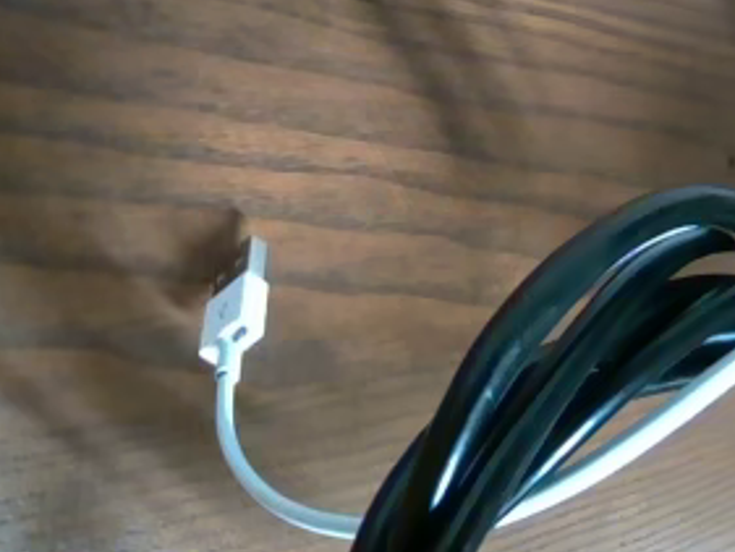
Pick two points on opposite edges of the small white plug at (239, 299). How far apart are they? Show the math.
Physical size ~ 2.4 cm
Endpoints: (230, 342), (253, 237)
Size in pixels = sqrt((253 - 230)**2 + (342 - 237)**2) = 107 px
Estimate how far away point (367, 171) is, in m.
0.201
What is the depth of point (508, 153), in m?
0.227
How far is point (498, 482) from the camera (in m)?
0.089
